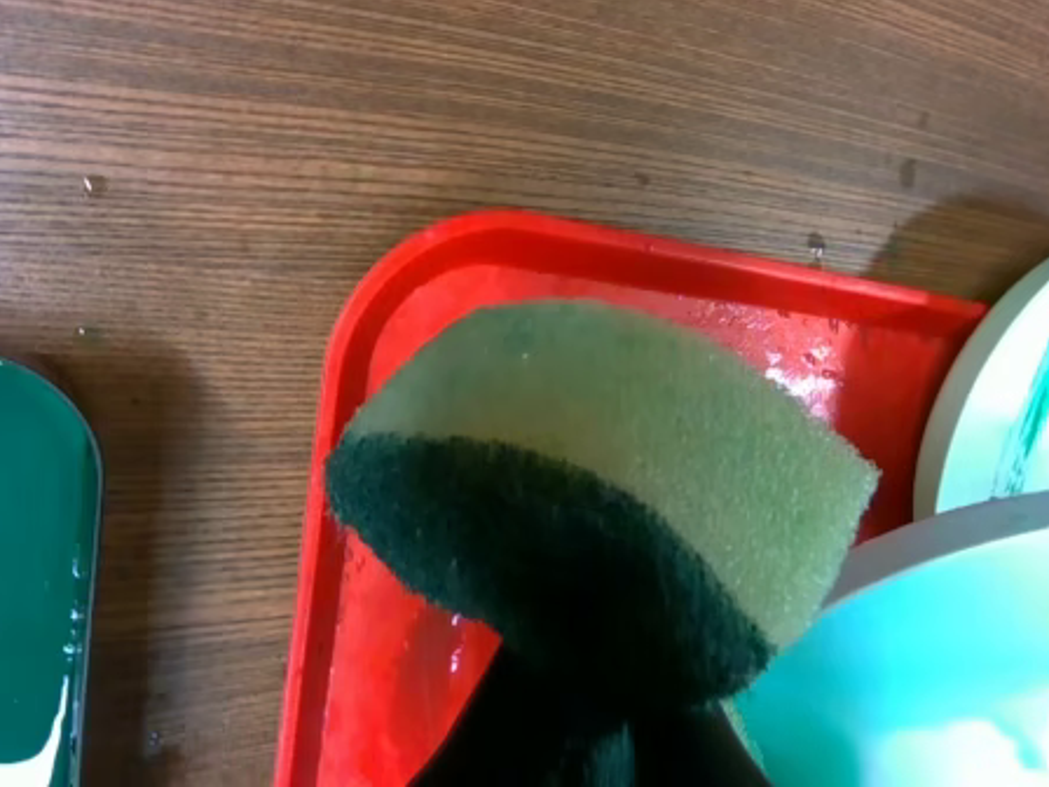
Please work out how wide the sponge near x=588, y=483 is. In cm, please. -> 4.5 centimeters
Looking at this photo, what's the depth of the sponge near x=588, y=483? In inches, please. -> 2.5 inches
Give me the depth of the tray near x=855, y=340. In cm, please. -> 28.3 centimeters
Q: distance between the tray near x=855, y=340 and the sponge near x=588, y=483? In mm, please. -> 241 millimeters
